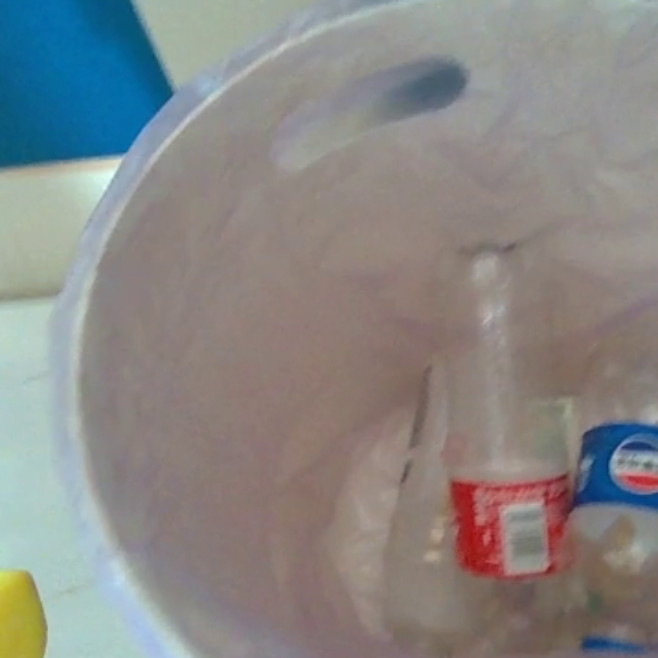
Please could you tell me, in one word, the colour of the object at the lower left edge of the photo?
Yellow
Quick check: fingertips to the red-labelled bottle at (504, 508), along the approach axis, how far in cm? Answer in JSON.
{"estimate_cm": 20.7}
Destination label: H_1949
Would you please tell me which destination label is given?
The destination label given is H_1949.
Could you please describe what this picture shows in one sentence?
The picture looks down into a pale, plastic-lined container with some clear plastic bottles inside it.
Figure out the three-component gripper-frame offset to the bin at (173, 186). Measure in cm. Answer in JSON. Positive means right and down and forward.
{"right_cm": -7.8, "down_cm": -1.1, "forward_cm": 18.1}
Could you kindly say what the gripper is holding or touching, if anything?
Nothing that can be seen.
